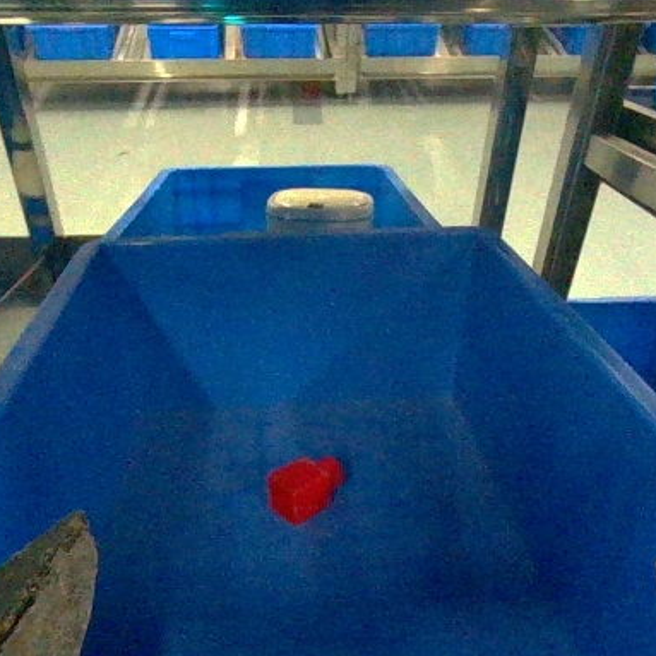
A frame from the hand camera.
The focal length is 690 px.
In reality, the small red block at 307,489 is 44 mm wide.
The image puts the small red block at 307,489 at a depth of 519 mm.
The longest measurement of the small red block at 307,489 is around 67 mm.
